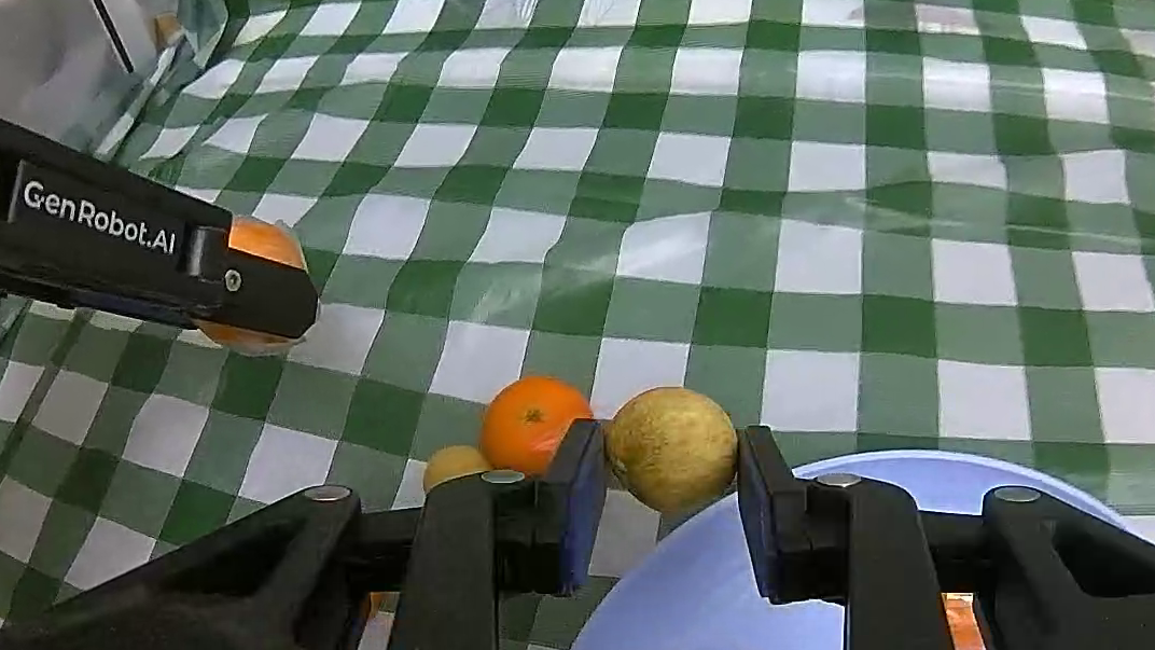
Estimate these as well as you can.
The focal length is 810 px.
**Based on the photo, is the small yellow fruit at pixel [670, 438] narrow enough to grip with fingers that open to 2 inches? Reply YES or NO.**
YES

**The small yellow fruit at pixel [670, 438] is where the orange at pixel [532, 414] needs to go. Does it have to move closer to the camera or farther from the camera?**
closer

